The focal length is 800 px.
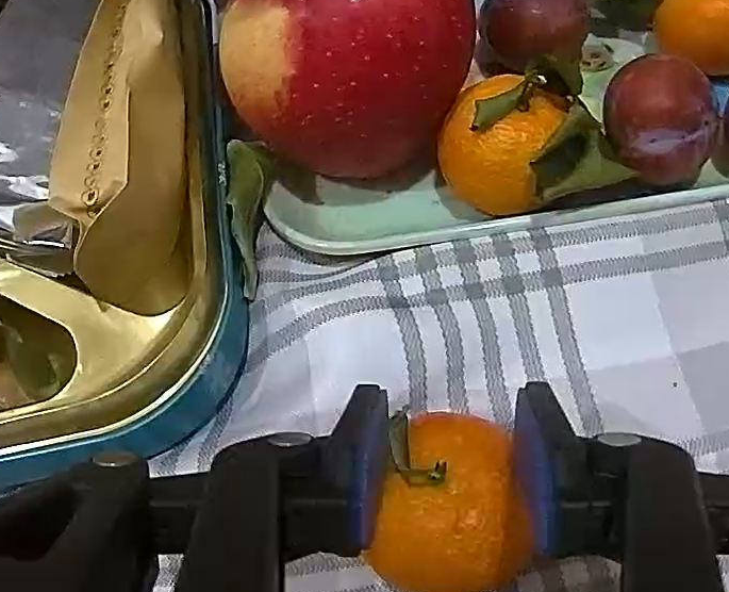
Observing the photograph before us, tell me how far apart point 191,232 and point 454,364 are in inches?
3.07

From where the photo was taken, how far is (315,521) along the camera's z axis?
0.103m

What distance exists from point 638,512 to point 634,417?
0.112 metres

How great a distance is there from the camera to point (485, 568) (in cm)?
15.6

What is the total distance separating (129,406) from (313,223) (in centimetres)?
7.8

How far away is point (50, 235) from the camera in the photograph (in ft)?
0.657

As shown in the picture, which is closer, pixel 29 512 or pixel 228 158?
pixel 29 512

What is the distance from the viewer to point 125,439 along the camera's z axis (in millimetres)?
187

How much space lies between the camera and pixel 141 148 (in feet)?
0.653

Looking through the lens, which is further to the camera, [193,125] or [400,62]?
[193,125]

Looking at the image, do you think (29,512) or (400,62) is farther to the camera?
(400,62)

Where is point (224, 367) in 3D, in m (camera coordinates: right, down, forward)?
(-0.036, 0.019, 0.200)

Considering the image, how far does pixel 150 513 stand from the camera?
0.096 meters

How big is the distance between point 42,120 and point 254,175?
67 mm

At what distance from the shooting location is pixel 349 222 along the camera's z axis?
0.230 meters

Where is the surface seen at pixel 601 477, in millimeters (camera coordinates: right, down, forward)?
(32, 25, 103)

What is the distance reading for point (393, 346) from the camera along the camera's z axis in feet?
0.671

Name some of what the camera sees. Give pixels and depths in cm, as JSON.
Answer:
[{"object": "small mandarin", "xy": [446, 511], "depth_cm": 15.7}, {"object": "pale green tray", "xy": [361, 224], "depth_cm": 23.0}, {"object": "apple", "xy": [345, 53], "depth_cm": 19.5}, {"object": "gold snack tin", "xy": [191, 378], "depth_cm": 19.2}]
